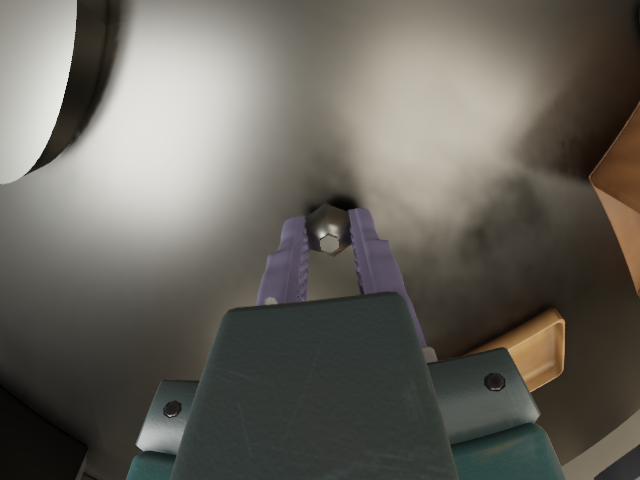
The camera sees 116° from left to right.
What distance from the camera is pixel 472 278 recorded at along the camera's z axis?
202mm

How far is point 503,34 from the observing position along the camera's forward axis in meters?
0.13

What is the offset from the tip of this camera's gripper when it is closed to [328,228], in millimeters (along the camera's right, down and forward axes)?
(-1, 2, -18)

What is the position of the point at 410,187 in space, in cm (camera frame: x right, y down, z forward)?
(5.1, -3.0, 17.2)

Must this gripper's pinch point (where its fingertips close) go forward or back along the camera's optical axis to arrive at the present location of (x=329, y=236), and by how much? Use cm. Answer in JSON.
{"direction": "back", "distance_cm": 2.0}

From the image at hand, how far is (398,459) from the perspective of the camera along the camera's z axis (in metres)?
0.03

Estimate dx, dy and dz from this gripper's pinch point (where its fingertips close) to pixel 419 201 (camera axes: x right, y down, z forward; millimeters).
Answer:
(53, -15, 7)

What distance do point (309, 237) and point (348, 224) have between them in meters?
0.02

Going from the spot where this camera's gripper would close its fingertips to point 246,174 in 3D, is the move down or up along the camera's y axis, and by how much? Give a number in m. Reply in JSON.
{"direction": "up", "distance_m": 0.029}

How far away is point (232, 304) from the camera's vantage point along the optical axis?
213 mm

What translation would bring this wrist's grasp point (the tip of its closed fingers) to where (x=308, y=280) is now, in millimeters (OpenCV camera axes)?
(-12, 33, 34)

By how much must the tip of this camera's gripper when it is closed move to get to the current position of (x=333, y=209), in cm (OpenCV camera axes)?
(0.2, -0.8, -0.9)

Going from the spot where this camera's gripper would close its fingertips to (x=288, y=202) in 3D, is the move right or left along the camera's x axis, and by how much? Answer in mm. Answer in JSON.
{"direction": "left", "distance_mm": 22}

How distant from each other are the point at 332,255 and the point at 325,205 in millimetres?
26

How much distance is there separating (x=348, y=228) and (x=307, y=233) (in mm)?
20

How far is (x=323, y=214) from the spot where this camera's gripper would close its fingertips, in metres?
0.02

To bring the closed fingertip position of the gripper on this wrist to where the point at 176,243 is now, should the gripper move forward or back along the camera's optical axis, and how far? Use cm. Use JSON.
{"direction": "forward", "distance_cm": 2.2}

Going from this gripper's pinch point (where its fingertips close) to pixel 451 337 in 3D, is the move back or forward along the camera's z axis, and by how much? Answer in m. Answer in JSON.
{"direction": "forward", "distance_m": 0.060}

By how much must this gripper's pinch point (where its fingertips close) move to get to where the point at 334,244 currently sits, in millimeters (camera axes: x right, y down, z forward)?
(2, 9, -18)

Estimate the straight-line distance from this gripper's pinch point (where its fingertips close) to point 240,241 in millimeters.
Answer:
58
